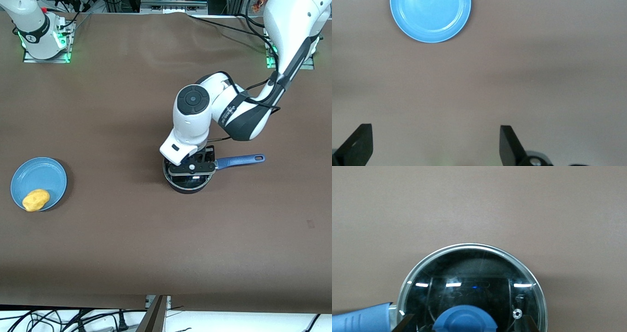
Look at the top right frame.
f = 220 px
<question>remaining TCP advance to the plate at (439, 16)?</question>
<answer>40.4 centimetres.</answer>
<question>Gripper-frame vertical error to the plate at (439, 16)?</question>
<answer>Up 10.1 centimetres.</answer>
